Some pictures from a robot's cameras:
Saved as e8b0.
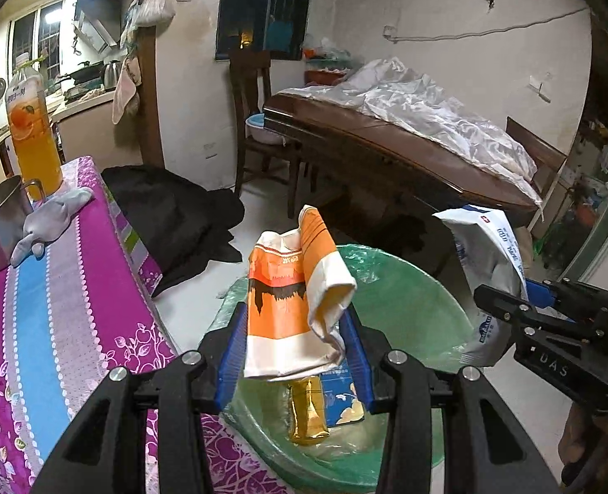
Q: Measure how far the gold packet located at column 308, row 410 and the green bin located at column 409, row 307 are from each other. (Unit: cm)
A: 17.4
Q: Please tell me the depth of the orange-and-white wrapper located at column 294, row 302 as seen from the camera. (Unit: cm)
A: 12.0
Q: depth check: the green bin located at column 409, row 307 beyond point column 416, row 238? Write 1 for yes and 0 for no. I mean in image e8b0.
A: 0
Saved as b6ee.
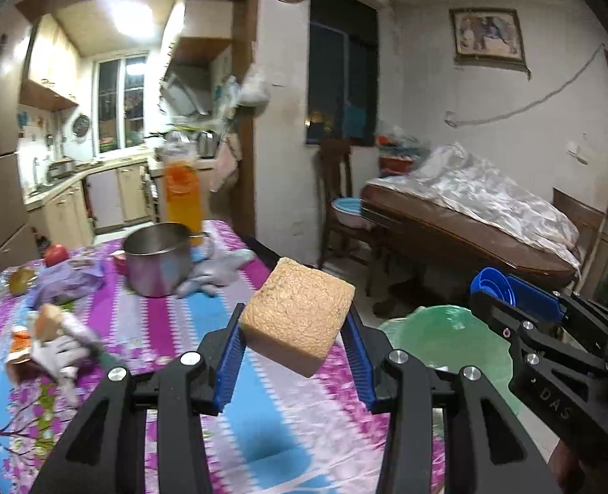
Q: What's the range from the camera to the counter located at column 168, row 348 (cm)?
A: 29.4
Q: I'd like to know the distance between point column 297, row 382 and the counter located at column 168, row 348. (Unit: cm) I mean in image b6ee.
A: 18.2
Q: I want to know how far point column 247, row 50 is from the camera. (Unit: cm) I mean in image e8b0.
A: 115.1
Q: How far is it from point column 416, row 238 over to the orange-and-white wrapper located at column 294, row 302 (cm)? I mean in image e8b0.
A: 150.3
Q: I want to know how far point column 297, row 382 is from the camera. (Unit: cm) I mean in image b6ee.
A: 27.4
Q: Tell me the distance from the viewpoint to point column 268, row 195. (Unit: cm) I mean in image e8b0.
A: 169.6
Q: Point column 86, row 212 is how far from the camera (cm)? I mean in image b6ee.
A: 206.2
